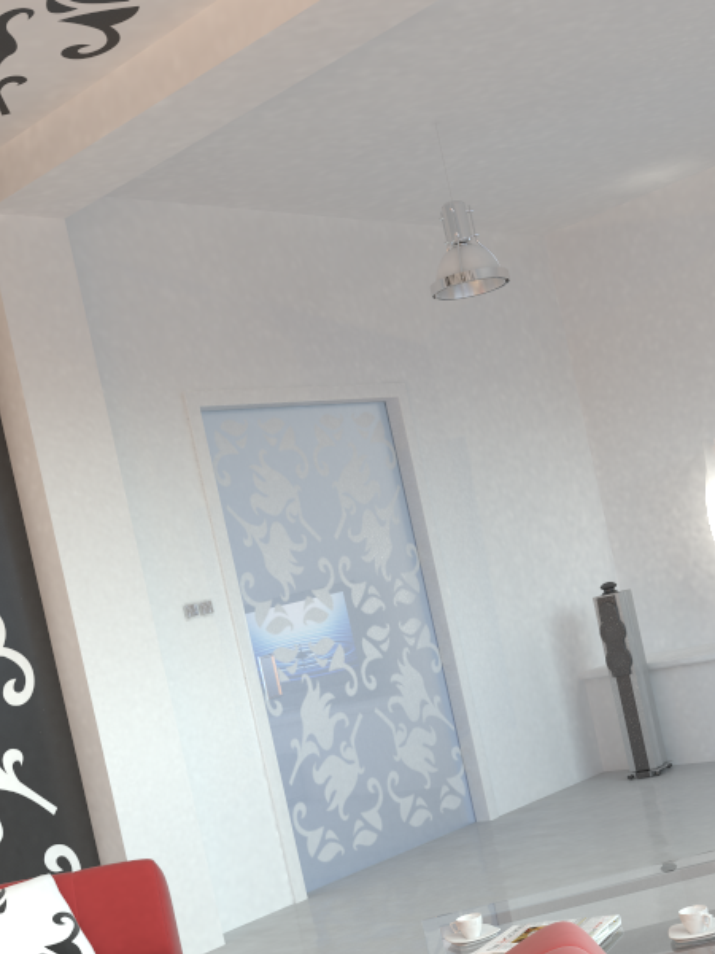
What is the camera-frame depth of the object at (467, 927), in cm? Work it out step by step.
Opposite edges: (445, 942), (496, 925)
Physical span across the line of sight ≈ 16.1 cm
Span in the image = √((496 - 445)² + (942 - 925)²) = 54 px
Focal length ≈ 1410 px
Depth = focal length · physical span / span in the image = 1410 · 16.1 / 54 = 420.4 cm
